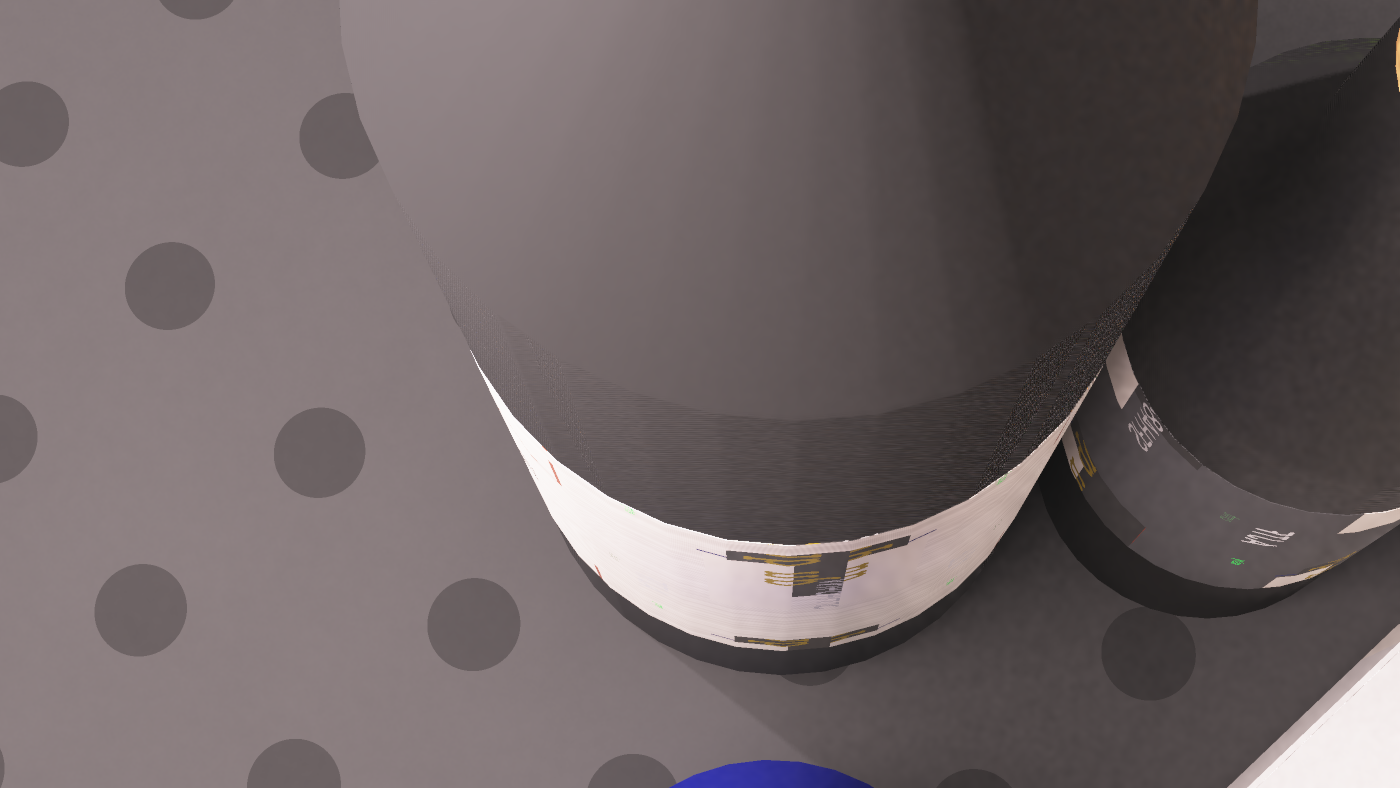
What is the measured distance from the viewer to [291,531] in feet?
1.56

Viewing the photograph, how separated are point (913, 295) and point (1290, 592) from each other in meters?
0.24

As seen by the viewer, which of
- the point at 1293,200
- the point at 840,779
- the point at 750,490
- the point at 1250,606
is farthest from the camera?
the point at 1250,606

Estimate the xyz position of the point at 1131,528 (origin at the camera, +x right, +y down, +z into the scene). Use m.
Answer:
(0.069, 0.022, 0.420)

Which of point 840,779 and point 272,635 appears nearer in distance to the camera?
point 840,779

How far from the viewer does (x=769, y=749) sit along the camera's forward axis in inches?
18.36

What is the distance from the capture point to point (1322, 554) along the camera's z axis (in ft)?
1.29

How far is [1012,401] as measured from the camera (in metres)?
0.26

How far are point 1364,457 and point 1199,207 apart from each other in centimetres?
3.8

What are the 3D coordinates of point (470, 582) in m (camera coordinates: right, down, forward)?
(-0.041, 0.034, 0.474)

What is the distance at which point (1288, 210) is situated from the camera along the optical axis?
30.7 centimetres

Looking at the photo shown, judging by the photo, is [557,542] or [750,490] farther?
[557,542]

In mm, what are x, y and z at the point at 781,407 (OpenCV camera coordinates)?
(7, 1, 240)

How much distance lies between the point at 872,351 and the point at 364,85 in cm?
5.5

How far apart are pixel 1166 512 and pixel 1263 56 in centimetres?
7.7

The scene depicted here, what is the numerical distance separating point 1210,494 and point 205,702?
0.637 feet

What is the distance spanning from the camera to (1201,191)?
245 millimetres

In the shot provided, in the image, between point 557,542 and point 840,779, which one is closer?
point 840,779

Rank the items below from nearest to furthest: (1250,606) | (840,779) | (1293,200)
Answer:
(1293,200)
(840,779)
(1250,606)

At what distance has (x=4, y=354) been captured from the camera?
485 mm

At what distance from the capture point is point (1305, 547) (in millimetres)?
385

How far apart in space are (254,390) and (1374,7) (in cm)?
20.9

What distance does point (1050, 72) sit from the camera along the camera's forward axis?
218 mm
